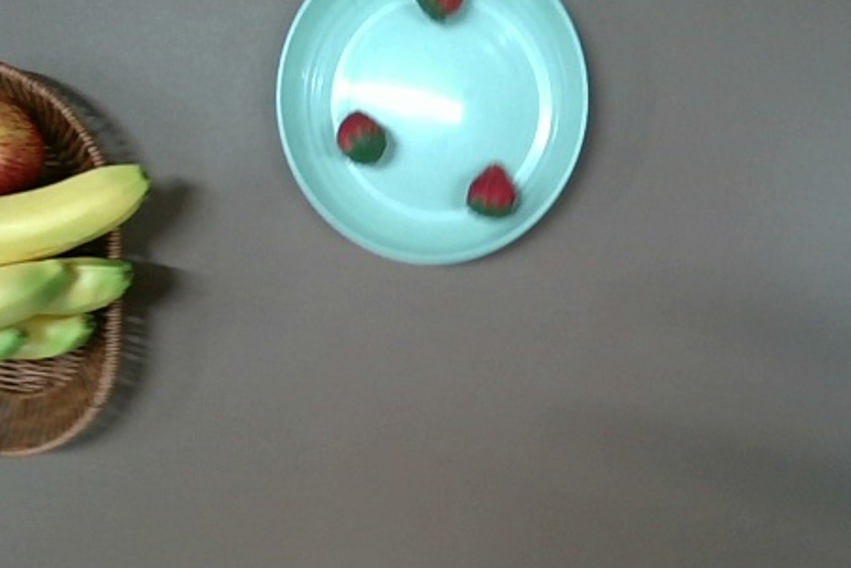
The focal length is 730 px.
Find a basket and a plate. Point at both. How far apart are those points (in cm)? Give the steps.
Basket: at (4, 409), depth ≈ 54.3 cm
Plate: at (513, 10), depth ≈ 45.2 cm
Offset in the image plane ≈ 45.7 cm
Depth offset = 54.3 - 45.2 = 9.1 cm
Distance = sqrt(offset in the image plane^2 + depth offset^2) = sqrt(45.7^2 + 9.1^2) = 46.6 cm
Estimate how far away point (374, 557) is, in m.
0.56
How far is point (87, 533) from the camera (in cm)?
57.9
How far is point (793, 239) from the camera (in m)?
0.47
